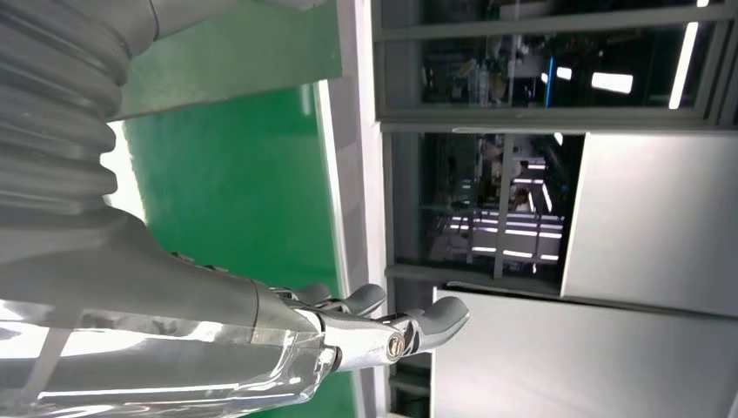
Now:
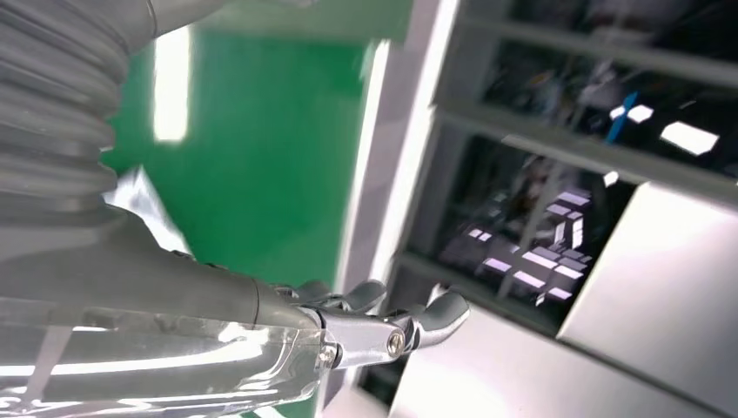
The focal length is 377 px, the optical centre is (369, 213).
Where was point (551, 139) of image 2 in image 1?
[494, 119]
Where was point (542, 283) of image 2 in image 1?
[531, 253]
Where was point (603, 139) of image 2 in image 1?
[540, 106]
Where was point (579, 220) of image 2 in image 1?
[544, 185]
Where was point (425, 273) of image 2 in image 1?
[419, 278]
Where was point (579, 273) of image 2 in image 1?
[560, 234]
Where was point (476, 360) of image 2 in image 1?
[495, 344]
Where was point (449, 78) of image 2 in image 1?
[385, 91]
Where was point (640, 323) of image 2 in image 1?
[628, 260]
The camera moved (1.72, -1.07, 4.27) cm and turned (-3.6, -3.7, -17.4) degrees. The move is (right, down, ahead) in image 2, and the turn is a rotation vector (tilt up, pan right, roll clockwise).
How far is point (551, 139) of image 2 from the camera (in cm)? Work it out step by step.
Same point in image 1: (494, 119)
Lens distortion: small
Without the rotation = (494, 119) rotated by (3.6, 3.7, 17.4) degrees = (551, 138)
Disparity in y = 138 - 139 = -1 px, too small to triangulate
Estimated depth ≈ 240.2 cm
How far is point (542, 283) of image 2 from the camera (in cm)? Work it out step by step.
Same point in image 1: (531, 253)
Lens distortion: small
Without the rotation = (531, 253) rotated by (3.6, 3.7, 17.4) degrees = (542, 282)
Disparity in y = 282 - 283 = -1 px, too small to triangulate
Estimated depth ≈ 270.6 cm
